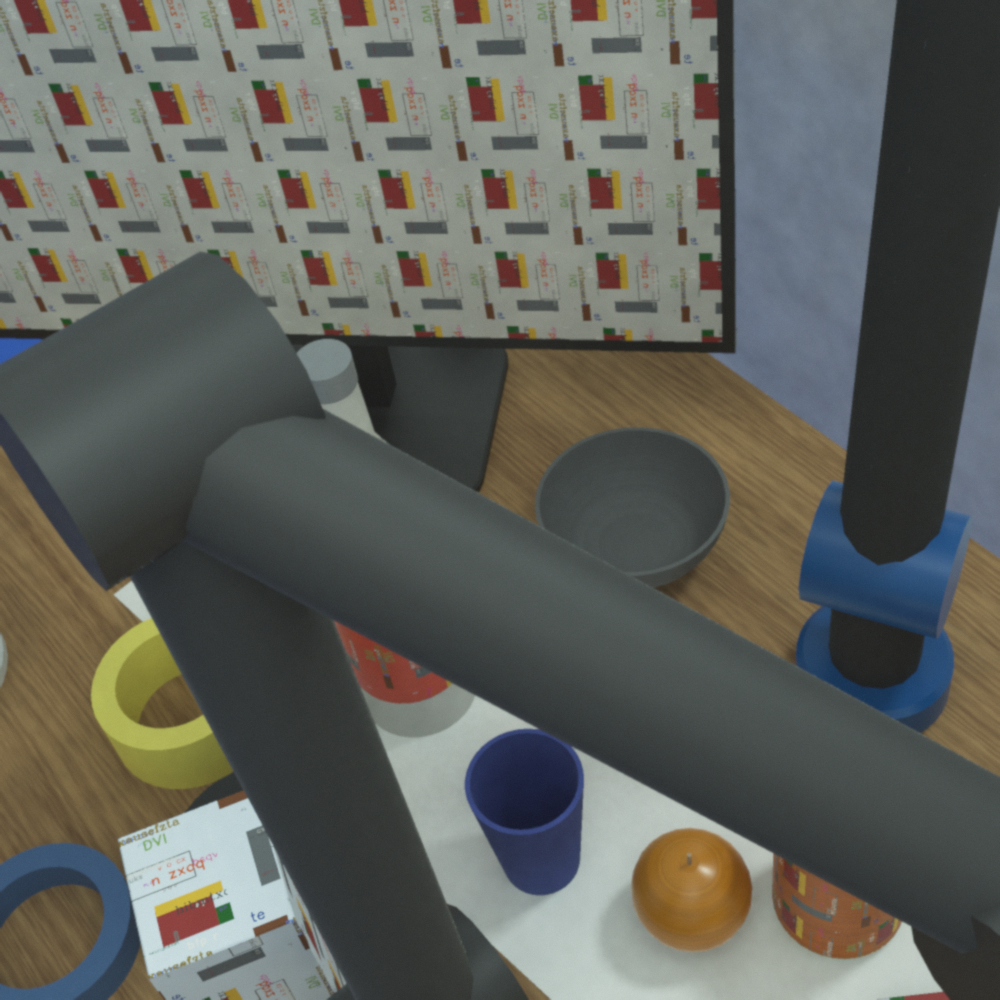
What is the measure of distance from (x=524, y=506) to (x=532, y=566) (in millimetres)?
672

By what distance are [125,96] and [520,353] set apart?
37.1 centimetres

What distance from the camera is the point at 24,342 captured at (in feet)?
7.359

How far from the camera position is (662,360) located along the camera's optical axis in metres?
1.154

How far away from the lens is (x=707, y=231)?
0.952 m

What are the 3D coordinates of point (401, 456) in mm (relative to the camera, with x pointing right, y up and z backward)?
(-27, 12, -413)

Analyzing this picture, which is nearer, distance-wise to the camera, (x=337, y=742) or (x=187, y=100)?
(x=337, y=742)

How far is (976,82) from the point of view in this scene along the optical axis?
61.5cm

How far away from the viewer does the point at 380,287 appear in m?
1.035

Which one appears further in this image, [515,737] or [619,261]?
[619,261]

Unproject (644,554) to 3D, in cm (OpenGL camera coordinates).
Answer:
(9.9, -3.7, -102.9)

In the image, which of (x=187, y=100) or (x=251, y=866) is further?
(x=187, y=100)

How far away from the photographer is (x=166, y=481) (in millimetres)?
387

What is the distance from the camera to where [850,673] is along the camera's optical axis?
0.903 metres

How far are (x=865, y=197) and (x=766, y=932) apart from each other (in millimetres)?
750

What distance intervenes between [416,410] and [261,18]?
13.48 inches

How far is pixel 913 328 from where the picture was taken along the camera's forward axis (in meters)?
0.705

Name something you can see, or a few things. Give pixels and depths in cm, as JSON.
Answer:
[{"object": "box", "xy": [223, 910], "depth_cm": 69.0}, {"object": "bowl", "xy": [637, 501], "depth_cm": 105.7}]
